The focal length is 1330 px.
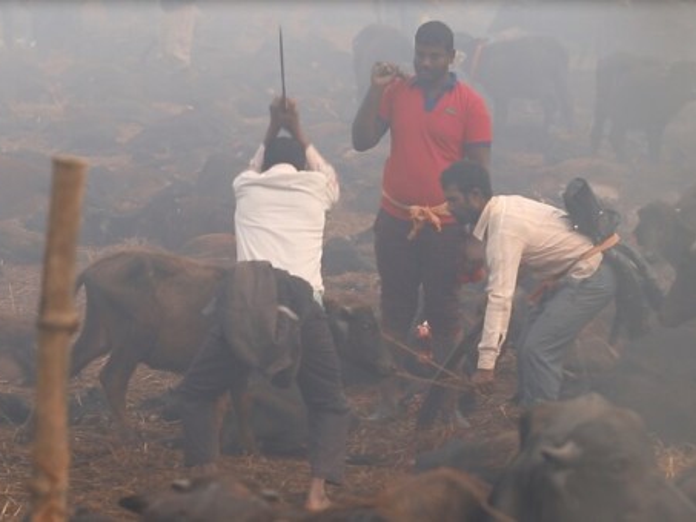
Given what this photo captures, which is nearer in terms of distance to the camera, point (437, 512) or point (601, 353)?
point (437, 512)

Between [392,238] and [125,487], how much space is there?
8.45 feet

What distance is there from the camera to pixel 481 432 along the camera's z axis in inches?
342

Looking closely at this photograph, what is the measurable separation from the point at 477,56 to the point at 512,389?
1586cm

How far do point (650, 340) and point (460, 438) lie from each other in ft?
7.92

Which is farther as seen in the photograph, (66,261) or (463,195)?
(463,195)

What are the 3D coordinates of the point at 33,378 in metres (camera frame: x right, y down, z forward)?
(-2.43, 0.91, 10.42)

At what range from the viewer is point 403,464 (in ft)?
27.2

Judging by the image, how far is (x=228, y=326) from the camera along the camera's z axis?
7414 mm

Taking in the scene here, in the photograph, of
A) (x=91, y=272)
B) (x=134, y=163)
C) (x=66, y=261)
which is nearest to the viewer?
(x=66, y=261)

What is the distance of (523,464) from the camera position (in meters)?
5.11

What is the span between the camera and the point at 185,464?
7.82 m

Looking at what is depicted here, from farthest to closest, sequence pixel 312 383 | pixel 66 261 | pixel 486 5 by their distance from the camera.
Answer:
pixel 486 5 → pixel 312 383 → pixel 66 261

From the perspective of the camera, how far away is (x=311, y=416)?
7627 millimetres

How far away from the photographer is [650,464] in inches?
196

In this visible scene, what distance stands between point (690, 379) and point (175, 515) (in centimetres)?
586

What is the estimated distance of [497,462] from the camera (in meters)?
6.97

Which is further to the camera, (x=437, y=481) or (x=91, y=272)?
(x=91, y=272)

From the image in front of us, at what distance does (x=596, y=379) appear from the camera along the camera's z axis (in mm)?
9443

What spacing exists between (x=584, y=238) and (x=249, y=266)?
6.78 feet

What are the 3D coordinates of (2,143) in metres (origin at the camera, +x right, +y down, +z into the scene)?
(-6.06, -2.06, 23.71)

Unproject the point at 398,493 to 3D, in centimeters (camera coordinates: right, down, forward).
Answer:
(18, 83, 476)

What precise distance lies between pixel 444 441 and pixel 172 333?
194 centimetres
